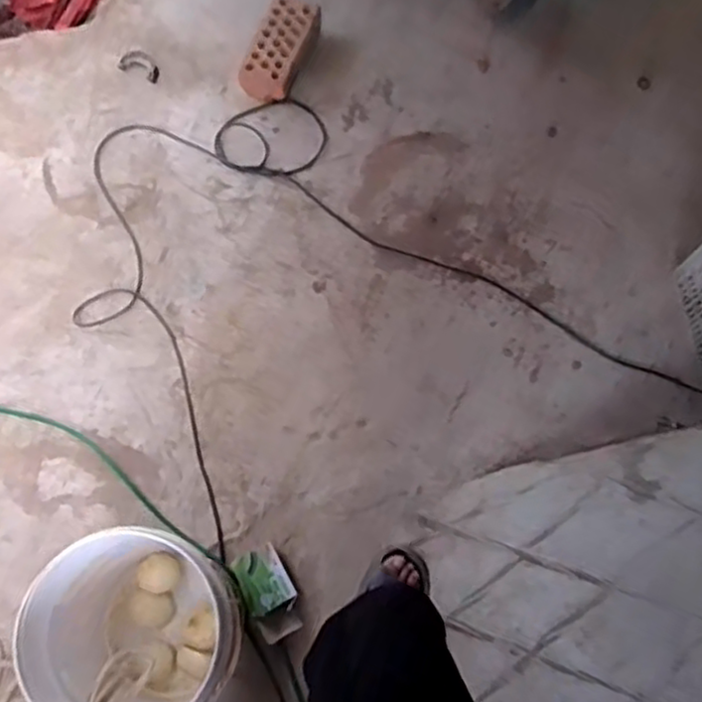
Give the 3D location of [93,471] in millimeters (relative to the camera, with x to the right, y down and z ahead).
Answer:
(-516, 242, 1458)

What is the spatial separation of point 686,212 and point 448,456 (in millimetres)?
757

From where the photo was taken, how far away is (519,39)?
1.775 m

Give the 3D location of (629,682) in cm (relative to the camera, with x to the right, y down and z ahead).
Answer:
(51.5, 61.4, 132.8)

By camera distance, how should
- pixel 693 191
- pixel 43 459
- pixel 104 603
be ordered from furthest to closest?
1. pixel 693 191
2. pixel 43 459
3. pixel 104 603

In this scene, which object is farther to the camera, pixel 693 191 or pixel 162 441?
pixel 693 191

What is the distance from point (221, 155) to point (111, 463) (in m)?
0.703

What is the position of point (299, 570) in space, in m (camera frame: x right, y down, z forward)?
(-0.099, 0.421, 1.384)

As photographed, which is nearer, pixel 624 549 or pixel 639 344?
pixel 624 549

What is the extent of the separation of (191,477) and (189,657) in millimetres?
334

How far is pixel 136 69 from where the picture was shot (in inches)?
67.07

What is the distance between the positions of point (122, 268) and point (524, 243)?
0.864 metres

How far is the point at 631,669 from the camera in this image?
1331mm

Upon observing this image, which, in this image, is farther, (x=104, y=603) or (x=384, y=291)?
(x=384, y=291)

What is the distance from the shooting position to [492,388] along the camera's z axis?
4.902 ft

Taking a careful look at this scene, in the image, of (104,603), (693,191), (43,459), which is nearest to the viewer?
(104,603)

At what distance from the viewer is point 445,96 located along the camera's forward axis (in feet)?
5.603

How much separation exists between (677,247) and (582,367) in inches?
13.45

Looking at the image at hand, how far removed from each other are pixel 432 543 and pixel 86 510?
681 millimetres

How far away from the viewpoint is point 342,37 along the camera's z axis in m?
1.739

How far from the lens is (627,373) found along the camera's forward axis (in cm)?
151.3

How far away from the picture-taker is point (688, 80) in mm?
1734

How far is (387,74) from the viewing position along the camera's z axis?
5.601 ft
